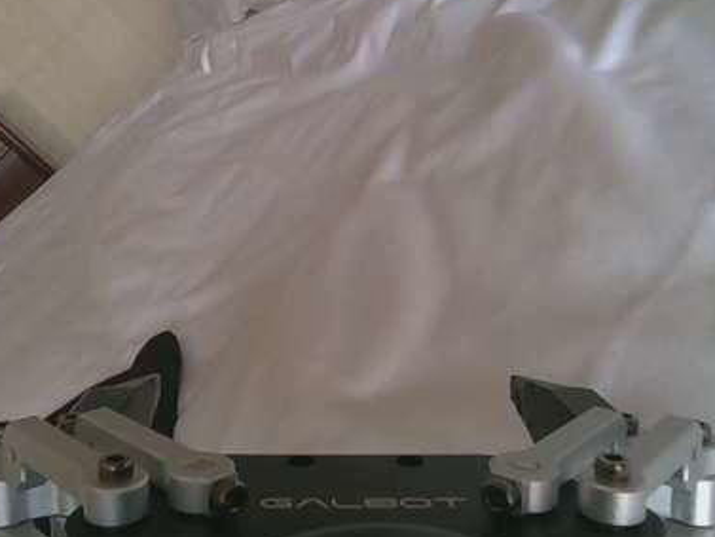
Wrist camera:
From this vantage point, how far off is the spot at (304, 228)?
44.4 cm
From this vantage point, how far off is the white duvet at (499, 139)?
32.4 cm
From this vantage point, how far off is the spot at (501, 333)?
25.4 cm
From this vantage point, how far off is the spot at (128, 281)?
58.4 cm
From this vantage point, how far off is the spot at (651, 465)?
12.9 cm
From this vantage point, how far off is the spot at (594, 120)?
28.6 cm
